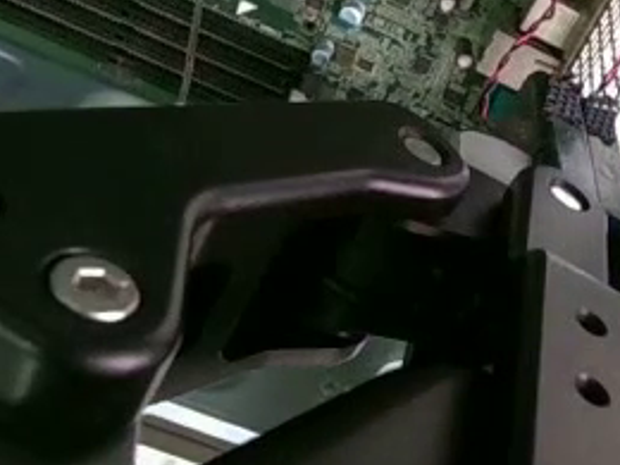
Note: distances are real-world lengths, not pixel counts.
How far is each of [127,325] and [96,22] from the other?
0.315 meters

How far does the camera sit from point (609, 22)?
26.9cm

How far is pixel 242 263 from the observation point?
101 millimetres

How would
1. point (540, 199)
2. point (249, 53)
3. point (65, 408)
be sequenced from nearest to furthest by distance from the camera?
point (65, 408) < point (540, 199) < point (249, 53)

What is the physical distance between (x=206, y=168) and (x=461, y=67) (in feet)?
0.890

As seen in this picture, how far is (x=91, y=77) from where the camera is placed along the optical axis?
0.390 metres

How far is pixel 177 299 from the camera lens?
0.082 m

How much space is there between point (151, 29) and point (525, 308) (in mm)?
299

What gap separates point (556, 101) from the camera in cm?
16.1

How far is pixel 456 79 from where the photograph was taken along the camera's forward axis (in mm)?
358

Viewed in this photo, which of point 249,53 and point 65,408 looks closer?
point 65,408

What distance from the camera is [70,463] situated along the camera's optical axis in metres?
0.079

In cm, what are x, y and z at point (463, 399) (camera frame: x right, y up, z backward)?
(1.5, -1.6, -8.9)

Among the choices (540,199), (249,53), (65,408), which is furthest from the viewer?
(249,53)

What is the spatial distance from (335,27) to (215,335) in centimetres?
26.6

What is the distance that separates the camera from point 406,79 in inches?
14.26

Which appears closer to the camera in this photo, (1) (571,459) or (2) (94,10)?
(1) (571,459)

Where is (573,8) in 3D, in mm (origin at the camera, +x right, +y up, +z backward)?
(86, 73, -306)

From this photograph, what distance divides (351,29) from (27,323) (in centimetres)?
29.5

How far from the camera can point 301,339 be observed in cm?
11.3

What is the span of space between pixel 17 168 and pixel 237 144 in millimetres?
24

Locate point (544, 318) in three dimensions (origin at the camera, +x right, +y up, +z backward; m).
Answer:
(0.023, -0.008, -0.091)

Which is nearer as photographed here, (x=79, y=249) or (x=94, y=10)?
(x=79, y=249)
